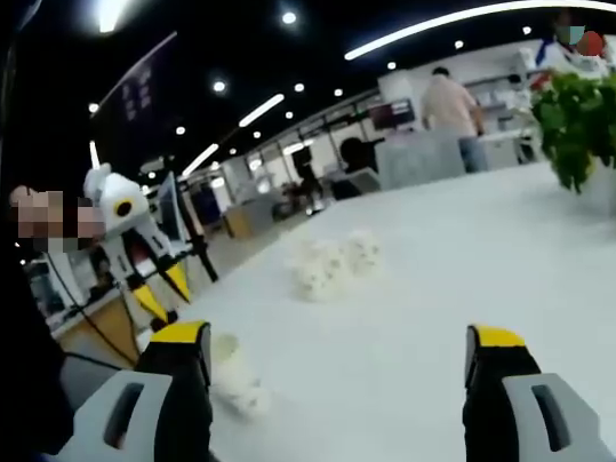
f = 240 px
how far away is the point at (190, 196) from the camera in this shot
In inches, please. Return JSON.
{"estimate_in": 231.4}

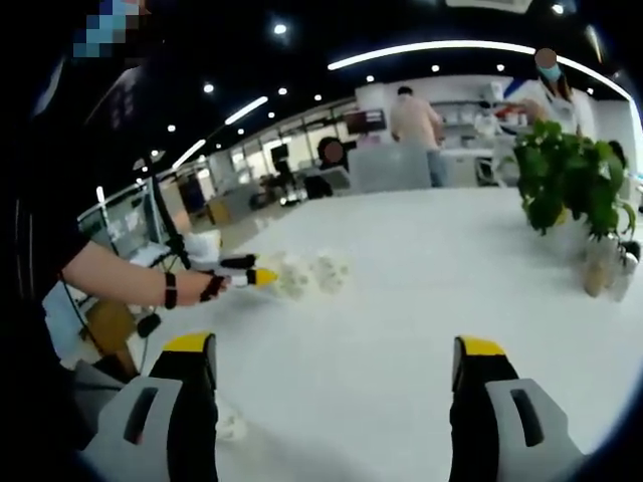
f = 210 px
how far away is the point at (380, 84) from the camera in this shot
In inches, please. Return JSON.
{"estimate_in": 155.9}

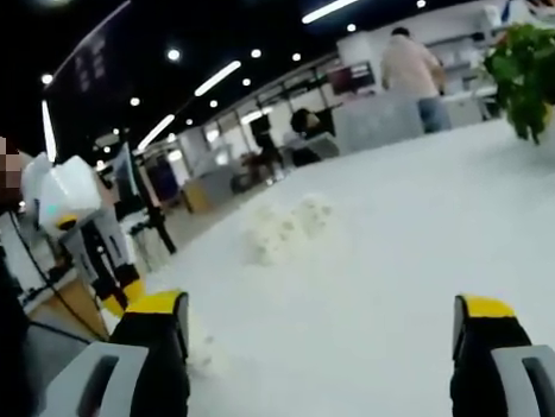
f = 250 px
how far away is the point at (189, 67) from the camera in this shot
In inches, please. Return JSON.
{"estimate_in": 154.6}

